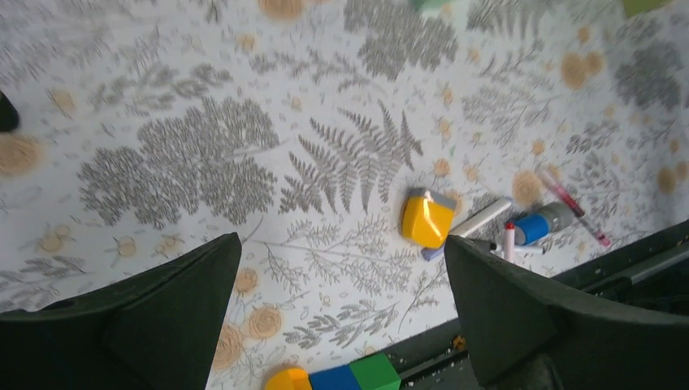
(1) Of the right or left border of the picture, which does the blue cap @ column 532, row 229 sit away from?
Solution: Left.
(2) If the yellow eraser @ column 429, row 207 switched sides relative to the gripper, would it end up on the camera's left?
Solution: Yes.
